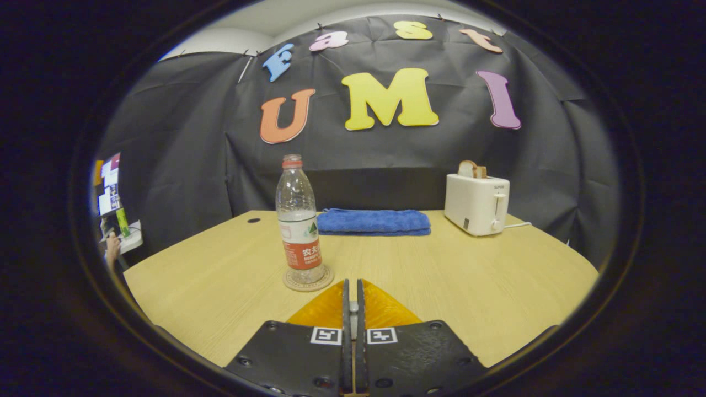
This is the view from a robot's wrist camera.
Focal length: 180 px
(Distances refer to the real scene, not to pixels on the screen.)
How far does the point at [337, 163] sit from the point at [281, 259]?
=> About 462 mm apart.
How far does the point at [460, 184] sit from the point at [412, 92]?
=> About 441 mm apart.
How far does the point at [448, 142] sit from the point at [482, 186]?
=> About 278 mm apart.
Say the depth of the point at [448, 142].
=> It's 535 mm away.
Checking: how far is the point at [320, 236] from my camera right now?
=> That's 468 mm.
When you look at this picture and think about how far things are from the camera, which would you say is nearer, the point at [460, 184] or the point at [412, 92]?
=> The nearer one is the point at [460, 184].
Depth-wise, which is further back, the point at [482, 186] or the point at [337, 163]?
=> Looks like the point at [337, 163].
